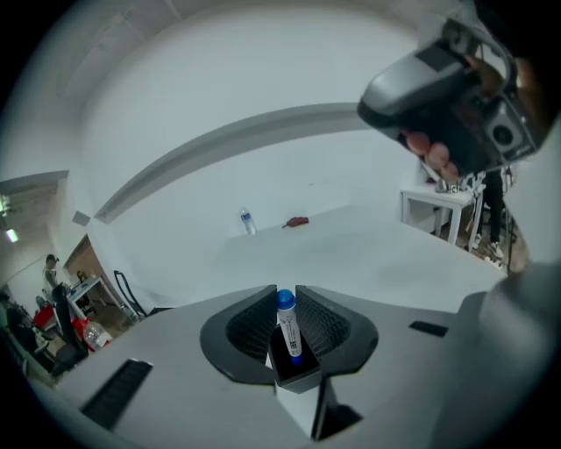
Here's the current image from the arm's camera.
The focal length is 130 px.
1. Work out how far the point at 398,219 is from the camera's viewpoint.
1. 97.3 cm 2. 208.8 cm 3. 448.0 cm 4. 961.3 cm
1. 97.3 cm
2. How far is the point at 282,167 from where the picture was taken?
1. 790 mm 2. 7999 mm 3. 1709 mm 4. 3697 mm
1. 790 mm
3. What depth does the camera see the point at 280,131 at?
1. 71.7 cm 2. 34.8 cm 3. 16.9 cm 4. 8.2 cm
1. 71.7 cm
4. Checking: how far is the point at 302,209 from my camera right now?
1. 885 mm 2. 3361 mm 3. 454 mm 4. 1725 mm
1. 885 mm
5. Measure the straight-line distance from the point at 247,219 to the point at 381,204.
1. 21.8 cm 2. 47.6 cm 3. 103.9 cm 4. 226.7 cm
3. 103.9 cm
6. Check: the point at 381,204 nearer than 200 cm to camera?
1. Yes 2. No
1. Yes
